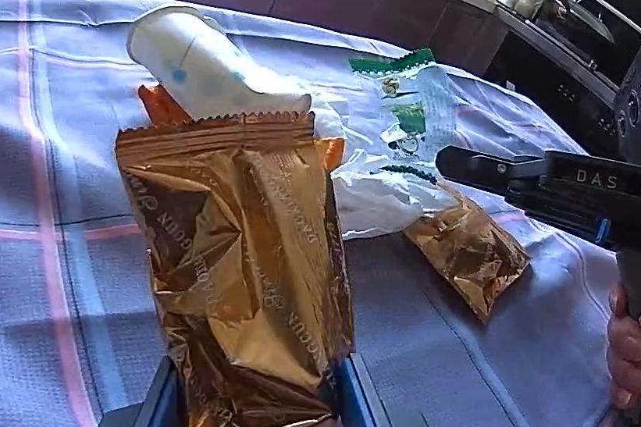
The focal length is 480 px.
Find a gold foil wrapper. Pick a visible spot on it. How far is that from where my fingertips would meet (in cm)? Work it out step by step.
Where the fingertips would meet: pixel (258, 375), depth ≈ 13.1 cm
Gold foil wrapper: pixel (230, 198), depth ≈ 11.6 cm
Forward = object depth - fingertip depth = 11.6 - 13.1 = -1.5 cm
Right of the fingertips ≈ -0.7 cm
Down from the fingertips ≈ -4.7 cm
Straight-line distance = √(forward² + right² + down²) = √((-1.5)² + (-0.7)² + (-4.7)²) = 5.0 cm
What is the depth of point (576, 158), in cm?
17.7
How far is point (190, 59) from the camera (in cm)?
19.8
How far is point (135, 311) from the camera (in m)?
0.16
